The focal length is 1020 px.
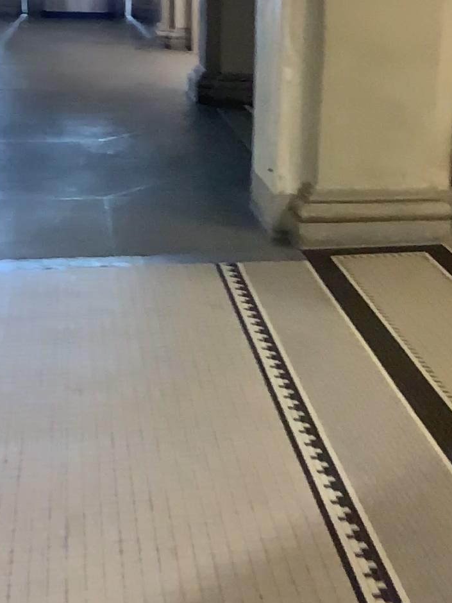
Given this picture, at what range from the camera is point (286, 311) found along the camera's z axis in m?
4.17

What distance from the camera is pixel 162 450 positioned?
3.10 m

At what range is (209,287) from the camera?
4.39m

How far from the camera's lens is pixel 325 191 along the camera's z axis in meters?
4.95

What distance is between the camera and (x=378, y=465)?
304 centimetres

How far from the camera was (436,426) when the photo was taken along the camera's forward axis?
3258 mm

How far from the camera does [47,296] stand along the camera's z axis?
4.25m

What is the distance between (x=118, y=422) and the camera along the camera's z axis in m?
3.26

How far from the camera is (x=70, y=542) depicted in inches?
105
